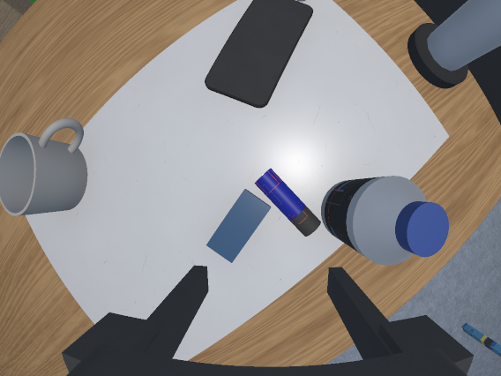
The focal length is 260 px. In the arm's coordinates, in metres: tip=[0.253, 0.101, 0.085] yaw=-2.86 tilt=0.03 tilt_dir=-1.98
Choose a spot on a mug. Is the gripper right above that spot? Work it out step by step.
Mug: at (51, 171)
Spot straight below the gripper: (265, 240)
Error right in the image ≈ -0.208 m
Error up in the image ≈ 0.064 m
Image right, in the arm's axes = (cos(yaw), sin(yaw)) = (cos(-2.86), sin(-2.86)) = (-0.961, -0.278)
Image up, in the arm's axes = (-sin(yaw), cos(yaw)) = (0.278, -0.961)
Move = error right × image right + error up × image up = -0.208 × (-0.961, -0.278) + 0.064 × (0.278, -0.961) = (0.218, -0.004) m
Goal = tip + move = (0.253, 0.101) + (0.218, -0.004) = (0.471, 0.097) m
Length of the move = √(0.218² + (-0.004)²) = 0.218 m
Lined up (within 0.02 m)? 0.218 ≥ 0.02, so no
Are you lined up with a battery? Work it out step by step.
Battery: at (287, 202)
Spot straight below the gripper: (265, 240)
Error right in the image ≈ 0.019 m
Error up in the image ≈ 0.039 m
Image right, in the arm's axes = (cos(yaw), sin(yaw)) = (cos(-2.86), sin(-2.86)) = (-0.961, -0.278)
Image up, in the arm's axes = (-sin(yaw), cos(yaw)) = (0.278, -0.961)
Move = error right × image right + error up × image up = 0.019 × (-0.961, -0.278) + 0.039 × (0.278, -0.961) = (-0.007, -0.043) m
Goal = tip + move = (0.253, 0.101) + (-0.007, -0.043) = (0.246, 0.058) m
Length of the move = √((-0.007)² + (-0.043)²) = 0.044 m
Lined up (within 0.02 m)? 0.044 ≥ 0.02, so no
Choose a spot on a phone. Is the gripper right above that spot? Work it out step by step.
Phone: at (258, 49)
Spot straight below the gripper: (265, 240)
Error right in the image ≈ -0.012 m
Error up in the image ≈ 0.196 m
Image right, in the arm's axes = (cos(yaw), sin(yaw)) = (cos(-2.86), sin(-2.86)) = (-0.961, -0.278)
Image up, in the arm's axes = (-sin(yaw), cos(yaw)) = (0.278, -0.961)
Move = error right × image right + error up × image up = -0.012 × (-0.961, -0.278) + 0.196 × (0.278, -0.961) = (0.066, -0.185) m
Goal = tip + move = (0.253, 0.101) + (0.066, -0.185) = (0.319, -0.084) m
Length of the move = √(0.066² + (-0.185)²) = 0.196 m
Lined up (within 0.02 m)? 0.196 ≥ 0.02, so no
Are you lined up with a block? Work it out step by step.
Block: at (238, 225)
Spot straight below the gripper: (265, 240)
Error right in the image ≈ -0.025 m
Error up in the image ≈ 0.017 m
Image right, in the arm's axes = (cos(yaw), sin(yaw)) = (cos(-2.86), sin(-2.86)) = (-0.961, -0.278)
Image up, in the arm's axes = (-sin(yaw), cos(yaw)) = (0.278, -0.961)
Move = error right × image right + error up × image up = -0.025 × (-0.961, -0.278) + 0.017 × (0.278, -0.961) = (0.029, -0.009) m
Goal = tip + move = (0.253, 0.101) + (0.029, -0.009) = (0.282, 0.092) m
Length of the move = √(0.029² + (-0.009)²) = 0.030 m
Lined up (within 0.02 m)? 0.030 ≥ 0.02, so no
